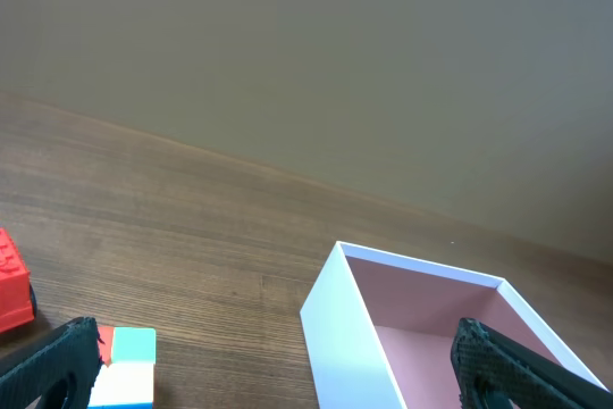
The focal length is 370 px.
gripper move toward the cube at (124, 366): 8.6cm left, 10.0cm down, 7.4cm forward.
